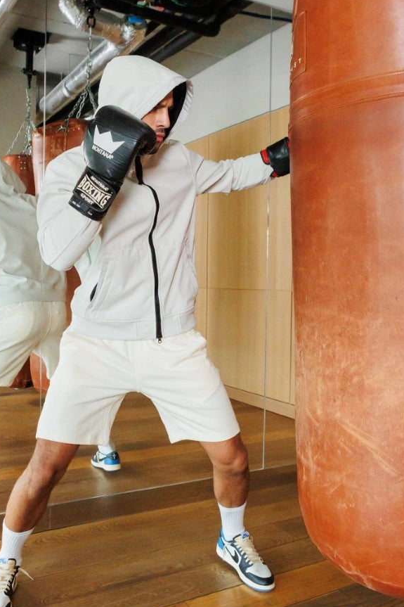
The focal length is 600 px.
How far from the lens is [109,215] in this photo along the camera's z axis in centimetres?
171

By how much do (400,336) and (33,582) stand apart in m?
1.51

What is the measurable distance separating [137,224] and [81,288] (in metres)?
0.25

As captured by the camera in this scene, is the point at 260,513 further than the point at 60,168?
Yes

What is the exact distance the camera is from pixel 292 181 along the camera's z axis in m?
1.14

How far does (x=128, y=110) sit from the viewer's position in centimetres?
160

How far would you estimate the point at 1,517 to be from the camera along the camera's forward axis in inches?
92.1

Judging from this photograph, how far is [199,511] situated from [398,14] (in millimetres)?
2040

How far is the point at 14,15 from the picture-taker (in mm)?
2405

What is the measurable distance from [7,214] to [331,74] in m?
1.63

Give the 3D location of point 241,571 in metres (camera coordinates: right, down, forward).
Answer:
(0.12, 0.85, 1.91)

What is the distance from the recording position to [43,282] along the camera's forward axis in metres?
2.35

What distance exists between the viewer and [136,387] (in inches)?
69.1

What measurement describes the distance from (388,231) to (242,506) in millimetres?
1308

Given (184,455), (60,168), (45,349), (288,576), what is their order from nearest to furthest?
(60,168) → (288,576) → (45,349) → (184,455)

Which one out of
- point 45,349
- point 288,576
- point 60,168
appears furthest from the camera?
point 45,349

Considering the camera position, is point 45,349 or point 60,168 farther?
point 45,349

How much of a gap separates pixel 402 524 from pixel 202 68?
7.79ft

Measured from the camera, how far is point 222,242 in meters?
2.99

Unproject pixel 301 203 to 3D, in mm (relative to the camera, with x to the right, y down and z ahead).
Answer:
(179, -180, 1084)

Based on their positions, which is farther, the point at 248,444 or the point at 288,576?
the point at 248,444

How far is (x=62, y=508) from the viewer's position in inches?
97.1

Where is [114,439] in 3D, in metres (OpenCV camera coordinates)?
(-0.41, 0.63, 2.77)
